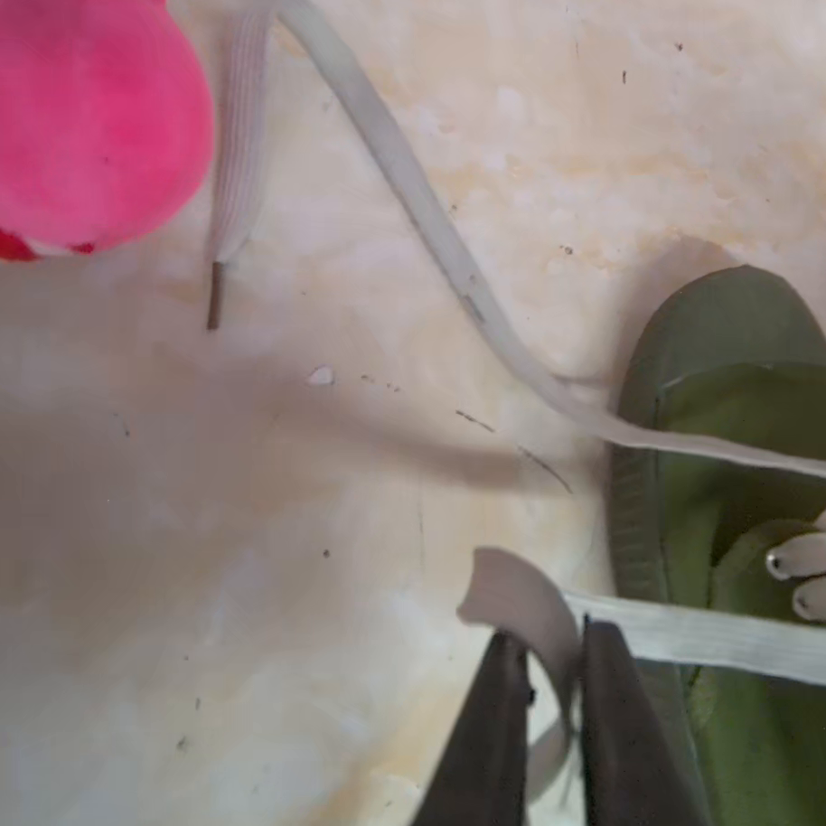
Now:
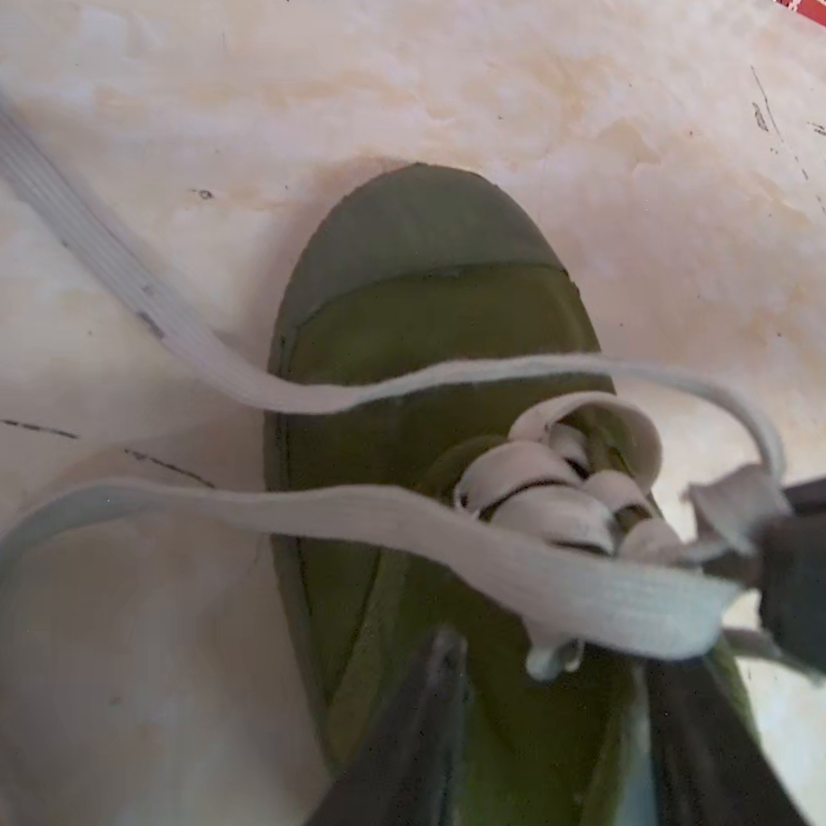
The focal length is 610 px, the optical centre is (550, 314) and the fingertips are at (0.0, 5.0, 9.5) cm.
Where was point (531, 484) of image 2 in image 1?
out of view
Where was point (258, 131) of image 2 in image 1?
[602, 199]
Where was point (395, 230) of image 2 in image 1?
[731, 324]
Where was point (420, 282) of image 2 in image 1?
[745, 371]
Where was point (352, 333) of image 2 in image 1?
[700, 405]
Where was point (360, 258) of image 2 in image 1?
[707, 343]
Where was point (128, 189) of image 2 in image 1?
[523, 241]
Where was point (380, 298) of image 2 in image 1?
[719, 380]
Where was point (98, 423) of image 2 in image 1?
[505, 423]
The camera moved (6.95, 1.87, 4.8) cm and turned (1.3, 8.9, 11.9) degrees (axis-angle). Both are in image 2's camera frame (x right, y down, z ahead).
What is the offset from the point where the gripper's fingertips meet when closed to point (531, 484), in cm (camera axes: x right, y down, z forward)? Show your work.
In image 1: out of view, so can't triangulate
Depth: about 11.6 cm
Right of the camera: about -0.4 cm
Down from the camera: about 3.0 cm
Offset = (right, down, depth) - fingertips = (-0.4, 3.0, 11.6) - (0.0, 5.0, 9.5) = (-0.4, -2.0, 2.1) cm
Between the fingers? no
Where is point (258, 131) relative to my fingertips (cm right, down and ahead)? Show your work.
In image 1: (602, 199)
Lens distortion: small
With the camera's turn undone = (602, 199) rotated by (-1.3, -8.9, -11.9) degrees = (484, 215)
Disparity in x = 484 - 258 = 226 px
Pixels from centre = 484 - 550 = -66 px
Depth = (focal length * move right - pixels from centre * move ahead) / disparity = (610 * 6.95 - (-66) * 4.8) / 226 = (4239.5 - (-316.8)) / 226 = 4556.3 / 226 = 20.2 cm
Right of the camera: about -9.7 cm
Down from the camera: about -5.7 cm
Offset = (right, down, depth) - fingertips = (-9.7, -5.7, 20.2) - (0.0, 5.0, 9.5) = (-9.7, -10.7, 10.7) cm
Between the fingers? no
